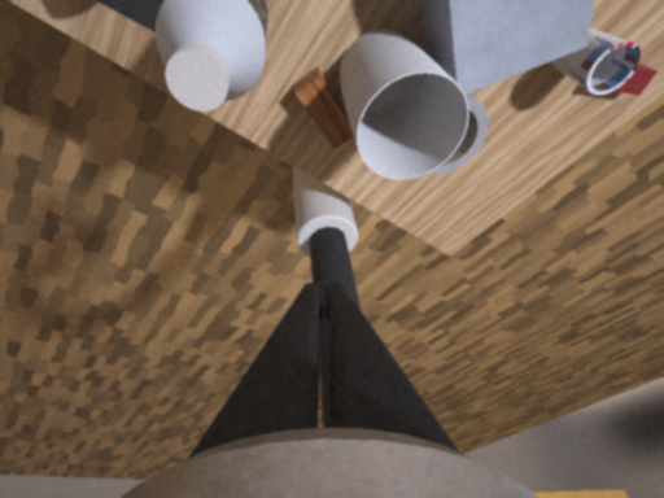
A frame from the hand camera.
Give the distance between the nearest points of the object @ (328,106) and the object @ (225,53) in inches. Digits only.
2.1

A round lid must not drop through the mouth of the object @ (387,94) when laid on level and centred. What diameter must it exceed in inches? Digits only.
3.4

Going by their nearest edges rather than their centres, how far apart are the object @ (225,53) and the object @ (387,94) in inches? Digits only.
3.0

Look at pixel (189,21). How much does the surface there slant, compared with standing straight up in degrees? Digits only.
27

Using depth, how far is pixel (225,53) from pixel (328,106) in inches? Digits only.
7.1

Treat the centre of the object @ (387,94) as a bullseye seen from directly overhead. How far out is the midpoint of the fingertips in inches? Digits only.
3.5

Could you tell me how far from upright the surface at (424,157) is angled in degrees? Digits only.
0

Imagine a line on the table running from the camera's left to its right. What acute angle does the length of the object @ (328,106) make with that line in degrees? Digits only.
58

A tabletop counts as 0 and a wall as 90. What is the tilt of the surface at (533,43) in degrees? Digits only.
0

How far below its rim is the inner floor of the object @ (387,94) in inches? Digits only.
5.1

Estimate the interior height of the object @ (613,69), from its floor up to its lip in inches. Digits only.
2.4

